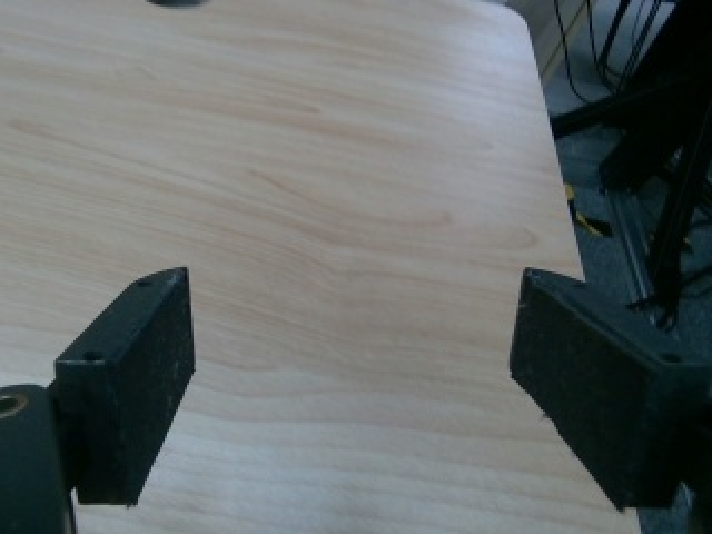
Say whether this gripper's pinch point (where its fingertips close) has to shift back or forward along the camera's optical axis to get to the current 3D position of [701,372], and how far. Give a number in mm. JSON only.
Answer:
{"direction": "back", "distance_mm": 42}

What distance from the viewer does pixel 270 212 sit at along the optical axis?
0.219 meters

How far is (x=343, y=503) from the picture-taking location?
0.514ft

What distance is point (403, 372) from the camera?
0.188 metres

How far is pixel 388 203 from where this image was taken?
0.237m

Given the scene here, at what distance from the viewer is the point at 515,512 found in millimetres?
168

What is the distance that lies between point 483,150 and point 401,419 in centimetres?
16.4

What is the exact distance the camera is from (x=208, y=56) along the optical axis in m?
0.276

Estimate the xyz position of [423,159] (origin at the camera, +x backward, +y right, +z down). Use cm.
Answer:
(-26.1, 3.5, -5.7)

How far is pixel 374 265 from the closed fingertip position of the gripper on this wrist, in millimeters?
102

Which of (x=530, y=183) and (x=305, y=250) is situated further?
(x=530, y=183)

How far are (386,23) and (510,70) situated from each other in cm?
9.0

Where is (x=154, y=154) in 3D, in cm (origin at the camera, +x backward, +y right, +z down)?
(-22.5, -9.7, -5.4)

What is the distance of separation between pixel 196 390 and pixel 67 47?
0.218 meters

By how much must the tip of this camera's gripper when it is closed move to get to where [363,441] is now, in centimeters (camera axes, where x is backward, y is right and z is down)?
(-5.7, 0.4, 5.5)

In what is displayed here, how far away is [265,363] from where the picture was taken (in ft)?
0.583

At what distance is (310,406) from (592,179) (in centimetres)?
118.3

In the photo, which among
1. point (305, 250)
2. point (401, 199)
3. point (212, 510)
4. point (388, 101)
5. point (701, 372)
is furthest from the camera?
point (388, 101)

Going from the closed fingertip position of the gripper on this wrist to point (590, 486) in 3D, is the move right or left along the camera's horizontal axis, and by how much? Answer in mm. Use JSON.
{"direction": "right", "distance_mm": 85}

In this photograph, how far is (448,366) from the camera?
0.194 m

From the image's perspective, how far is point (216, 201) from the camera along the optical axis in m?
0.216

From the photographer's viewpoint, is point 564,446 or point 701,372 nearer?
point 701,372

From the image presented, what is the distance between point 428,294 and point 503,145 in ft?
0.388

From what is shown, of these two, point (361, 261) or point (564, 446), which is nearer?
point (564, 446)

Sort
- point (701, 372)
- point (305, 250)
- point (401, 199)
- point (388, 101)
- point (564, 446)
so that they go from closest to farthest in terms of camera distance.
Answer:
point (701, 372) < point (564, 446) < point (305, 250) < point (401, 199) < point (388, 101)

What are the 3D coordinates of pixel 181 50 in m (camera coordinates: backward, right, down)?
(-0.275, -0.103, -0.128)

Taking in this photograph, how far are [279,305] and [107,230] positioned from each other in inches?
3.16
